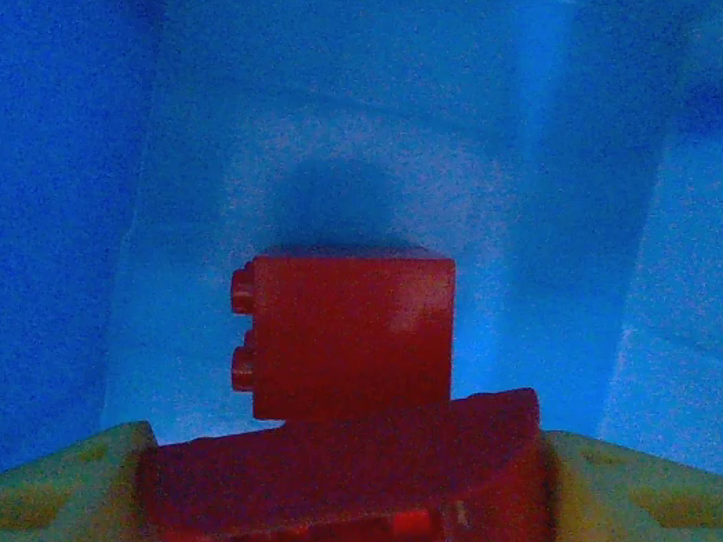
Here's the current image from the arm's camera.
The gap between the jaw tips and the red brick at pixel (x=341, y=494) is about 2.2 centimetres.
